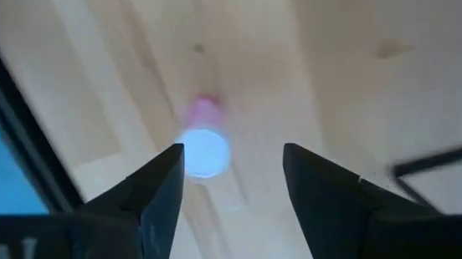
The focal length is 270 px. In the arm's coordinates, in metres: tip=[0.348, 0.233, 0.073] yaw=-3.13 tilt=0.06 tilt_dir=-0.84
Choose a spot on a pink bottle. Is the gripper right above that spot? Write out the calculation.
Pink bottle: at (204, 146)
Spot straight below the gripper: (235, 99)
Offset right in the picture: about -0.016 m
Offset up in the picture: about -0.007 m
Picture right, in the arm's axes = (cos(yaw), sin(yaw)) = (cos(-3.13), sin(-3.13)) = (-1.000, -0.012)
Picture up, in the arm's axes = (-sin(yaw), cos(yaw)) = (0.012, -1.000)
Move = offset right * picture right + offset up * picture up = -0.016 * (-1.000, -0.012) + (-0.007) * (0.012, -1.000) = (0.016, 0.007) m
Target = tip + move = (0.348, 0.233) + (0.016, 0.007) = (0.364, 0.240) m
Distance to move = sqrt(0.016^2 + 0.007^2) = 0.017 m
Lined up (within 0.02 m)? 0.017 < 0.02, so yes
